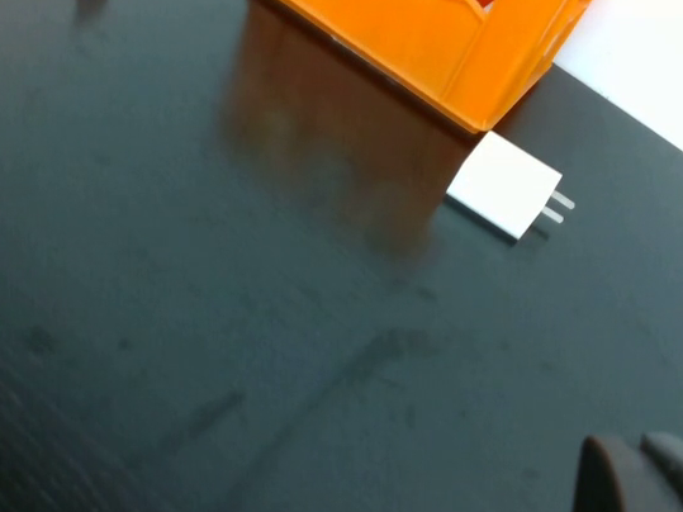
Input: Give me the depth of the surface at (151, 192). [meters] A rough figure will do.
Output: I'd say 0.38 m.
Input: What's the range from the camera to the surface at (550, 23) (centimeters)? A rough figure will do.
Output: About 45 cm from the camera.
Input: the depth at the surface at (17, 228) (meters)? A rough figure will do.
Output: Somewhere near 0.34 m.
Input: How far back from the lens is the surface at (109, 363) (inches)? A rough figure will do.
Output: Maybe 12 in.
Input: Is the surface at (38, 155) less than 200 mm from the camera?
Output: nope
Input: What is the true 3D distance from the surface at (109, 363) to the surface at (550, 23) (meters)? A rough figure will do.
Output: Just about 0.31 m.
